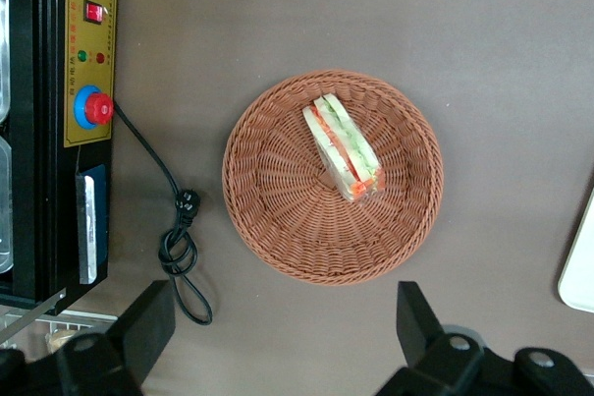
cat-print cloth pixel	cat-print cloth not found
required lateral move for the sandwich at pixel column 343, row 146	right
basket pixel	column 276, row 220
